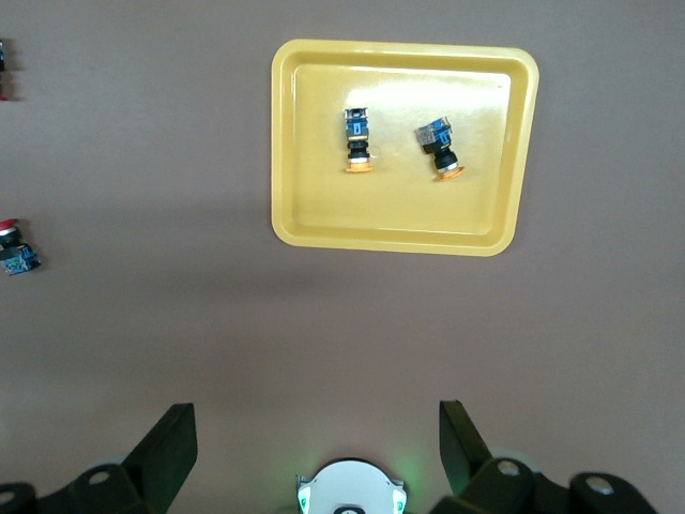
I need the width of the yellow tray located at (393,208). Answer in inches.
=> approximately 13.0 inches
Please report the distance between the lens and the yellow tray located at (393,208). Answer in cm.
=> approximately 58.5 centimetres
